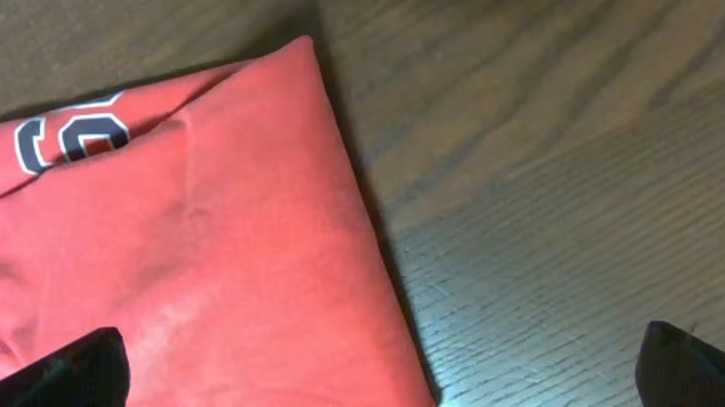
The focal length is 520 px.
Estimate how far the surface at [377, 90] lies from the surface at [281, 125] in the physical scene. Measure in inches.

2 in

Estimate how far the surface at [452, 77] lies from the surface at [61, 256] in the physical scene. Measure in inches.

7 in

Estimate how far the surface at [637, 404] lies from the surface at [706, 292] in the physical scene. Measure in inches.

2 in

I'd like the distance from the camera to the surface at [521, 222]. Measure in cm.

22 cm

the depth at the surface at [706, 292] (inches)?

9 in

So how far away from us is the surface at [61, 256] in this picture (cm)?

22 cm

